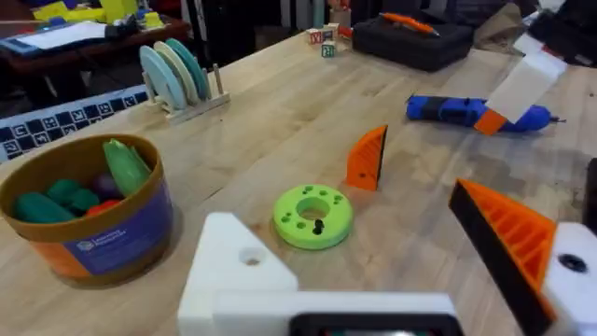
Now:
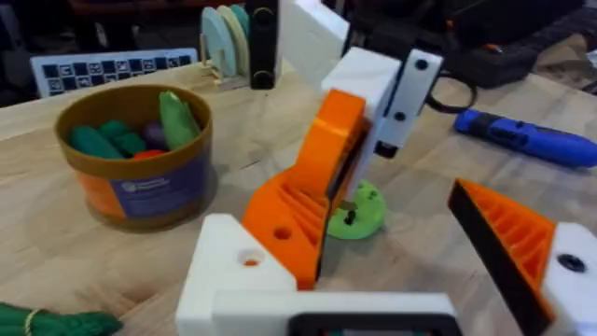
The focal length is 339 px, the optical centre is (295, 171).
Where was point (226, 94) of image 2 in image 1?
[179, 127]
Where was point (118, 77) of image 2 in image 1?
[75, 126]
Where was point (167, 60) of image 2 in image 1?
[123, 100]
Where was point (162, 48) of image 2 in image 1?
[116, 89]
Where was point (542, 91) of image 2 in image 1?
[485, 64]
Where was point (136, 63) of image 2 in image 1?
[92, 109]
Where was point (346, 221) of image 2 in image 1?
[315, 231]
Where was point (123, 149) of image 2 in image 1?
[75, 208]
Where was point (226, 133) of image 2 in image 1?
[185, 166]
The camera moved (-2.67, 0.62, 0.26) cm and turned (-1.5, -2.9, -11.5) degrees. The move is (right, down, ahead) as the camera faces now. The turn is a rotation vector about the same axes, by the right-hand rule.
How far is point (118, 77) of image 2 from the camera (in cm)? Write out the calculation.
Match in image 1: (75, 126)
Lens distortion: small
With the camera's turn undone = (75, 126) rotated by (1.5, 2.9, 11.5) degrees = (111, 78)
Shift in x = 111 - 118 = -7 px, too small to triangulate
Depth by eye ≈ 144.1 cm
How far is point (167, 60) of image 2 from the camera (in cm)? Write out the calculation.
Match in image 1: (123, 100)
Lens distortion: small
With the camera's turn undone = (123, 100) rotated by (1.5, 2.9, 11.5) degrees = (161, 62)
Shift in x = 161 - 167 = -6 px, too small to triangulate
Depth by eye ≈ 149.9 cm
